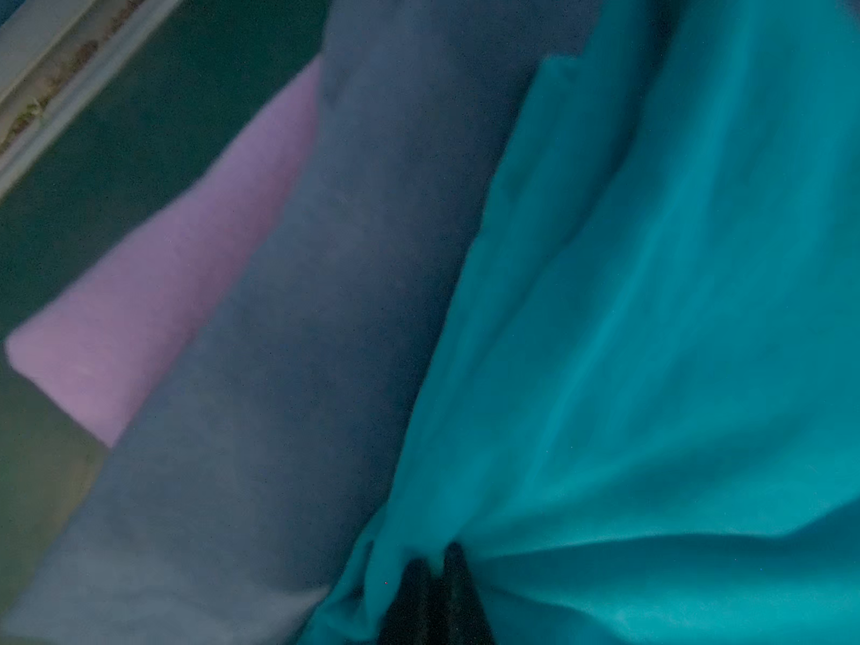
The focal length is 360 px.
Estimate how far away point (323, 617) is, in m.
0.096
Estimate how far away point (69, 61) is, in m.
0.100
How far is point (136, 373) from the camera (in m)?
0.094
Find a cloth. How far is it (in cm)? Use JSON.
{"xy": [97, 348], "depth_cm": 9.2}
